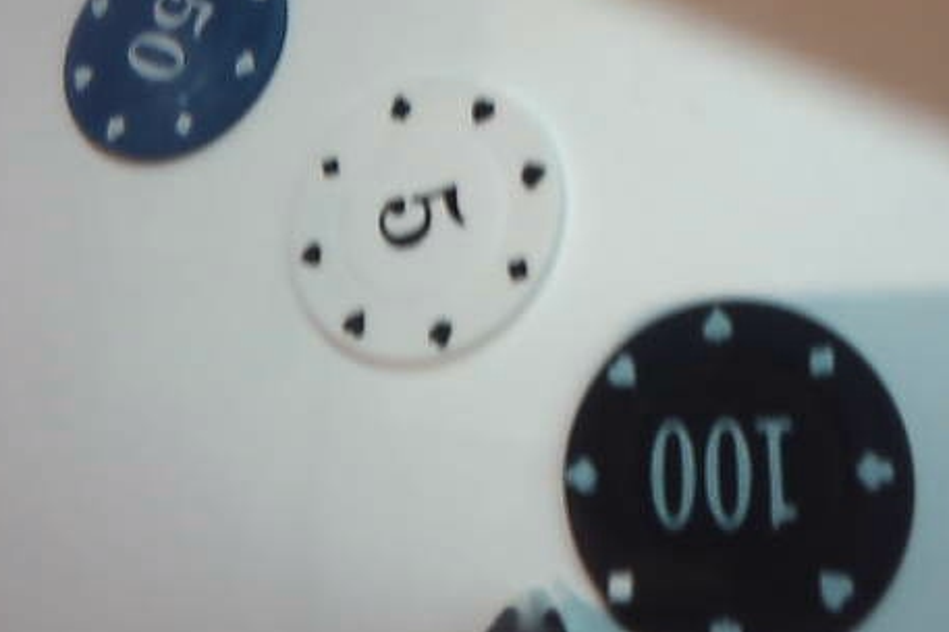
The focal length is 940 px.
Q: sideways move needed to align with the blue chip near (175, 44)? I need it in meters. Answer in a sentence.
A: Centering the tool tip on the blue chip near (175, 44) calls for a sideways translation of 0.060 metres left.
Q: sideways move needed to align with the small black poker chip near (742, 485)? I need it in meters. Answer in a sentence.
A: Centering the tool tip on the small black poker chip near (742, 485) calls for a sideways translation of 0.022 metres right.
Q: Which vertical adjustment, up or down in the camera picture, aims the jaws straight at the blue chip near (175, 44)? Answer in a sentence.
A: For pointing at the blue chip near (175, 44), the required shift in the wrist image is up.
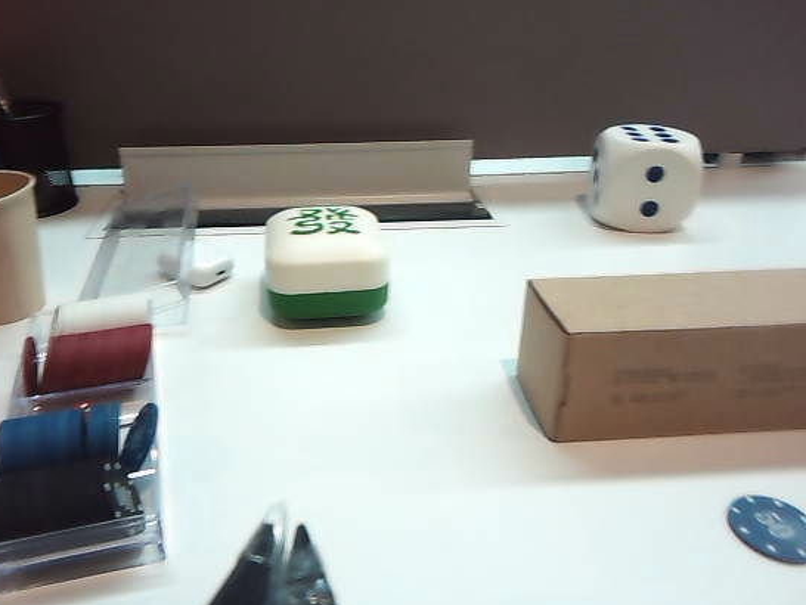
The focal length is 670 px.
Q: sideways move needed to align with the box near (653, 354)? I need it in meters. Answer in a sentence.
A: Centering the tool tip on the box near (653, 354) calls for a sideways translation of 0.162 metres right.
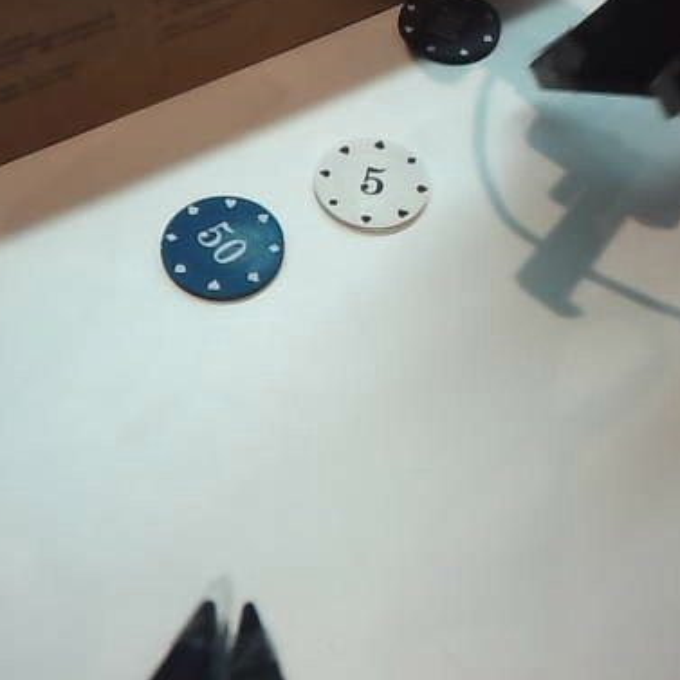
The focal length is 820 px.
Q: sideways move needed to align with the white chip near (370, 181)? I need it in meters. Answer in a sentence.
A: Centering the tool tip on the white chip near (370, 181) calls for a sideways translation of 0.029 metres right.
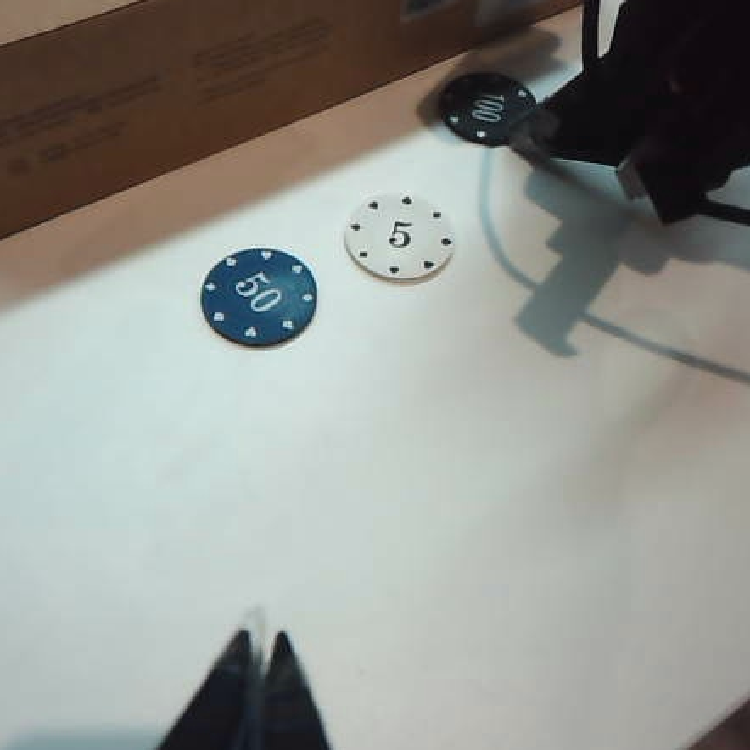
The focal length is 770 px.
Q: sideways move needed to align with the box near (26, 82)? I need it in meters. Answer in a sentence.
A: Centering the tool tip on the box calls for a sideways translation of 0.082 metres left.
